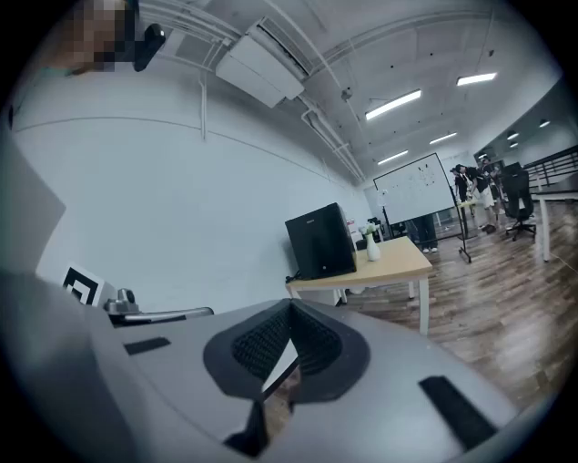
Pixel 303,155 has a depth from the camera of 239.4 cm.
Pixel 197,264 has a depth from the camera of 69.3 cm.
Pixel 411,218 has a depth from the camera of 193.5 cm.
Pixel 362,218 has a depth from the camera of 481.0 cm.
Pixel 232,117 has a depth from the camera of 122.3 cm.
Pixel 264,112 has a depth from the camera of 178.8 cm.
